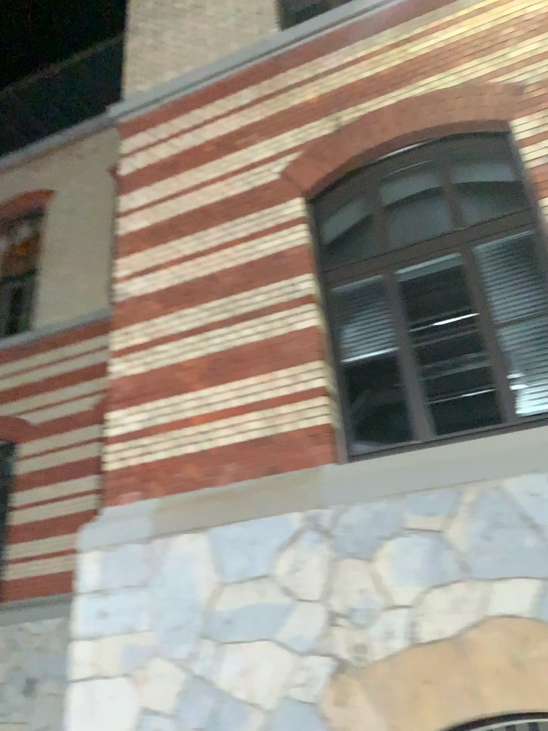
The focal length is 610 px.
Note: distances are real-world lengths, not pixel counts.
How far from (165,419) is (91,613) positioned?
1.48m

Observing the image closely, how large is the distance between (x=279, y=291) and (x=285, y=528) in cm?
189

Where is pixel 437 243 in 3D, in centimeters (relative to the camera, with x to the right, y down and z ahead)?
(128, -90, 477)

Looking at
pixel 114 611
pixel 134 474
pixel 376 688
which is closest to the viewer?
pixel 376 688

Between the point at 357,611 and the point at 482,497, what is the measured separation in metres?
0.99

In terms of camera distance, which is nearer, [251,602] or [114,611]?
[251,602]

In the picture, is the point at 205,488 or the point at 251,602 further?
the point at 205,488

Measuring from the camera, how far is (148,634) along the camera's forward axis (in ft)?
13.2

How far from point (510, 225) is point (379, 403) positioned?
1.65 metres

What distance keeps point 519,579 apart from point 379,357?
6.04ft

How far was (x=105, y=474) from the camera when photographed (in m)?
4.89

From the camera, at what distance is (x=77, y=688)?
162 inches

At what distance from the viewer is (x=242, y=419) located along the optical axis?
455 centimetres

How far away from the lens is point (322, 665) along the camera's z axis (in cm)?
351

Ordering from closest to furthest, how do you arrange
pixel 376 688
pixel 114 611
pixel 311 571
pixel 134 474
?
1. pixel 376 688
2. pixel 311 571
3. pixel 114 611
4. pixel 134 474

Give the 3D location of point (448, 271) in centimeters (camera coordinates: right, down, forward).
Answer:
(133, -66, 463)

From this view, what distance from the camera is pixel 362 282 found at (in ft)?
16.0

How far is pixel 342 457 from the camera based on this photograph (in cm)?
421

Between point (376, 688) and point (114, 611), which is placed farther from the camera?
point (114, 611)

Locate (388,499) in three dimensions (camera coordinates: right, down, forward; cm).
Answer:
(71, 87, 374)

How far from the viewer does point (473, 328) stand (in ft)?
14.4

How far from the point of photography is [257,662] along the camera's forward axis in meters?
3.67

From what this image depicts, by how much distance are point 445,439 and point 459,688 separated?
1503mm
